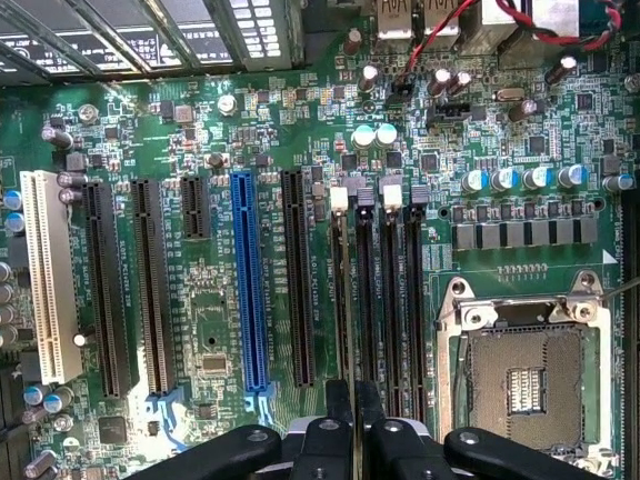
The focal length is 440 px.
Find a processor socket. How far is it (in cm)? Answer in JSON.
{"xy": [527, 383], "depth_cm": 19.1}
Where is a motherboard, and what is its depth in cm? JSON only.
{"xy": [212, 322], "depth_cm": 19.1}
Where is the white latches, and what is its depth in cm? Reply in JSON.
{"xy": [339, 200], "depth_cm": 16.9}
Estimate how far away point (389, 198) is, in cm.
16.8
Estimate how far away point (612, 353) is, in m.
0.192
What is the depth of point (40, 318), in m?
0.175
